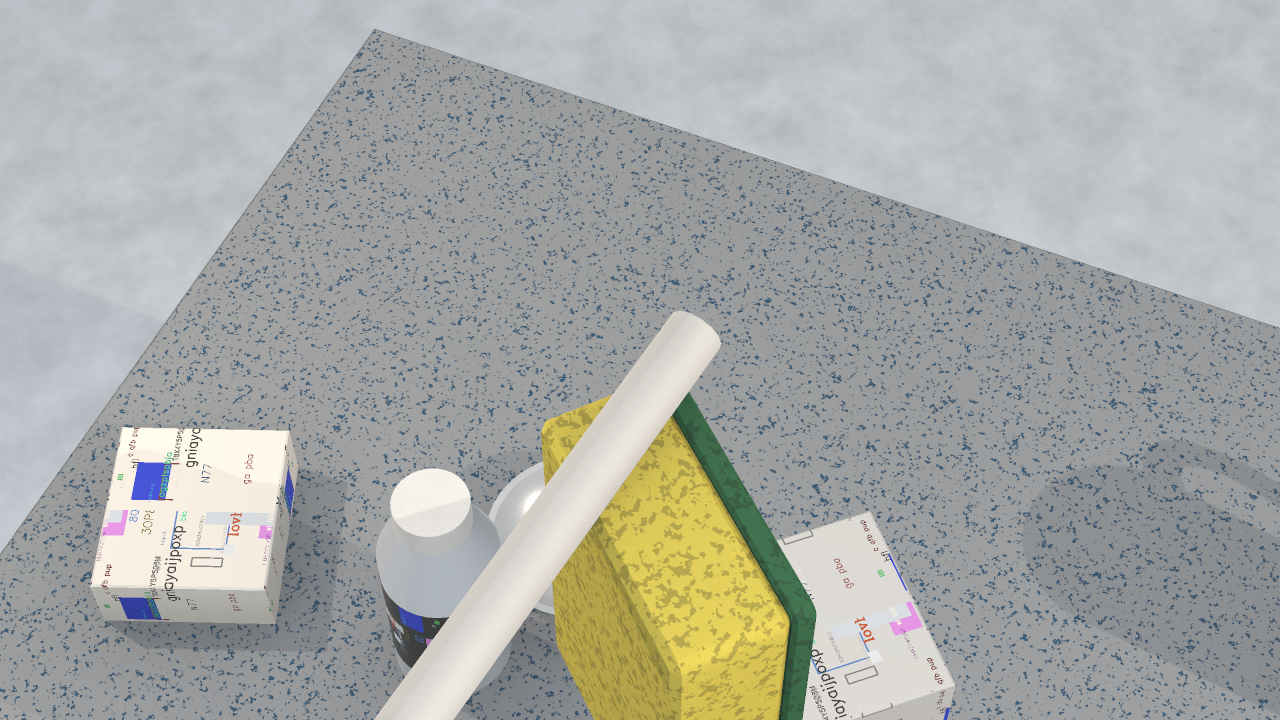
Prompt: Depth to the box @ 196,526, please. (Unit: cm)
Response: Measured from the camera, the box @ 196,526 is 88.9 cm away.

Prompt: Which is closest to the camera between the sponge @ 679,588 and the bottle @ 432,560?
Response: The sponge @ 679,588 and the bottle @ 432,560 differ in depth, and the closer of them is the sponge.

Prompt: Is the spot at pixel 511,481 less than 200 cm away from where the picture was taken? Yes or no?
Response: Yes.

